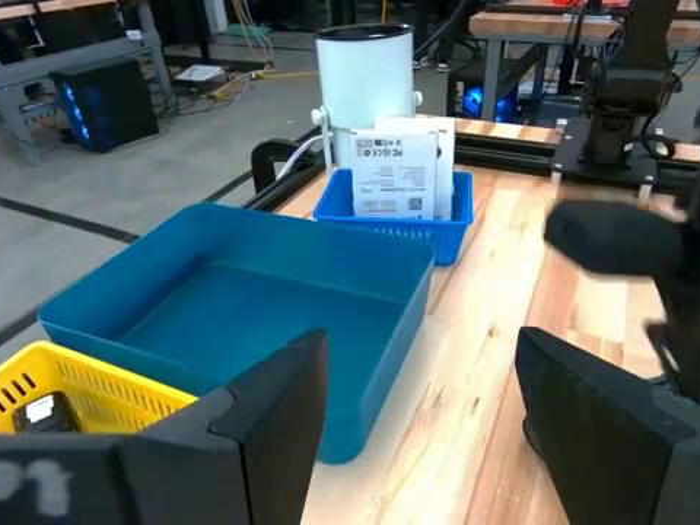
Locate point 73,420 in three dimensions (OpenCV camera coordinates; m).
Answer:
(-0.180, 0.103, 0.318)

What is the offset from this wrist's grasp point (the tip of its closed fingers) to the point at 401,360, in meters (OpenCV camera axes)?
(0.022, 0.055, 0.249)

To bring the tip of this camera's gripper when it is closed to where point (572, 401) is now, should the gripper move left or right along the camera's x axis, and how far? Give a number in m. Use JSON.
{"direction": "right", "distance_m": 0.021}

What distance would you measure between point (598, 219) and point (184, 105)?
4395 mm

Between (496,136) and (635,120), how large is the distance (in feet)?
0.736

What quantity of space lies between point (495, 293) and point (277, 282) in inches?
8.25

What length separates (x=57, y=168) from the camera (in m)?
3.118

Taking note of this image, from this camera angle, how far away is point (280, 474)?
0.240ft

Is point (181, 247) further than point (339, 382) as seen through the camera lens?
Yes

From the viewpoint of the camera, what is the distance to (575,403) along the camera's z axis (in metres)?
0.078

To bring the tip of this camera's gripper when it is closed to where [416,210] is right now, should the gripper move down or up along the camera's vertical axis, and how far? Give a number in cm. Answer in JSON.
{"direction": "up", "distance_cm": 7.4}

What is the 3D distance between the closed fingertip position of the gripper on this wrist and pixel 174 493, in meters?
0.074

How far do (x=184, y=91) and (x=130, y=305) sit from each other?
444.8 cm

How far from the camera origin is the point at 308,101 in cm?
408.0

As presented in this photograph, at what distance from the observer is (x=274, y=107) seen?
396.5cm

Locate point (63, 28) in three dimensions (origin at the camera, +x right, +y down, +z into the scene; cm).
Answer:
(-190.9, -156.5, 328.3)

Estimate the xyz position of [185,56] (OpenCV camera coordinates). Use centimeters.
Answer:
(-170.8, -216.1, 506.7)

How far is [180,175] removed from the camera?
9.584 ft

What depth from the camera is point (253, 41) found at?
18.482 ft

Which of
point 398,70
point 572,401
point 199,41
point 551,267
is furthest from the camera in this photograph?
point 199,41

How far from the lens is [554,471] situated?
0.283 feet

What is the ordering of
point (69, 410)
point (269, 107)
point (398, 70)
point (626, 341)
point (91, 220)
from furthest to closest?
point (269, 107) → point (91, 220) → point (398, 70) → point (626, 341) → point (69, 410)

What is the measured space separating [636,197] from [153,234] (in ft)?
1.797

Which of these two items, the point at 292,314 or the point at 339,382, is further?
the point at 292,314

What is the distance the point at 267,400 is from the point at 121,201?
9.467 ft

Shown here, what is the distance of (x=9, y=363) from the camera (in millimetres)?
324

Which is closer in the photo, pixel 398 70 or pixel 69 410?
pixel 69 410
